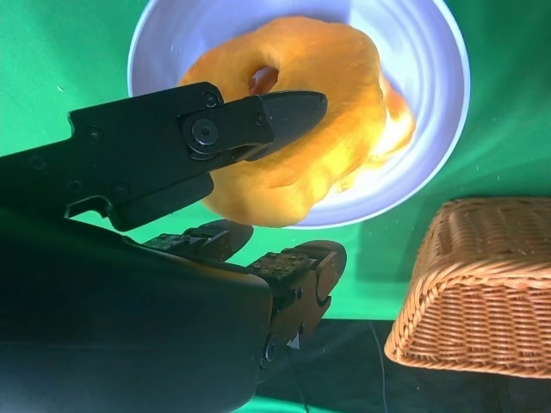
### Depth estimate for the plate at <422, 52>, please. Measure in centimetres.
17.8

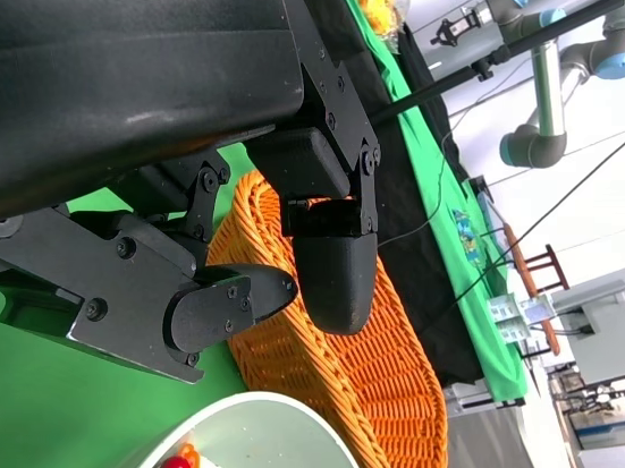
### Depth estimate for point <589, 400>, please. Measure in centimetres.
483.4

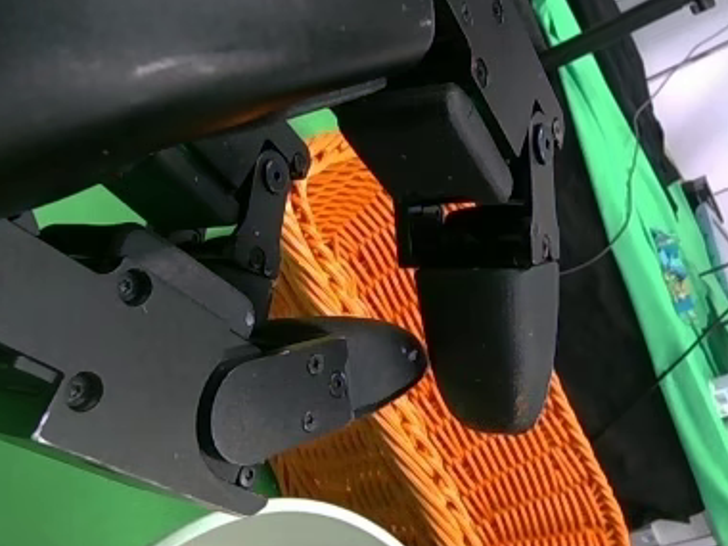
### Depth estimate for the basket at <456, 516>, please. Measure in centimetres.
28.6

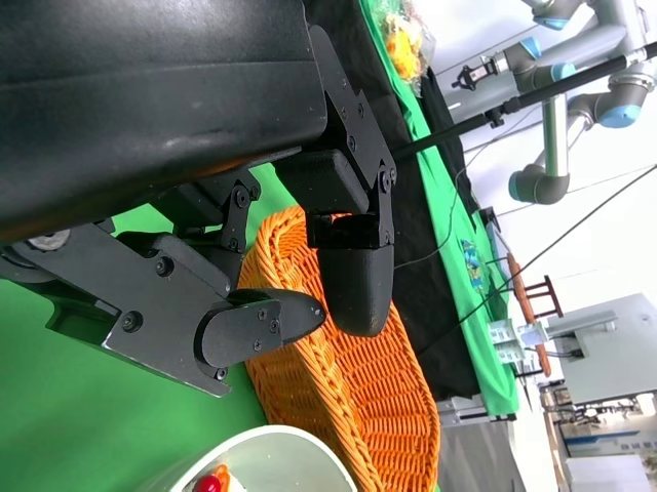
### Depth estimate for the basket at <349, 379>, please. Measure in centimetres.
46.2

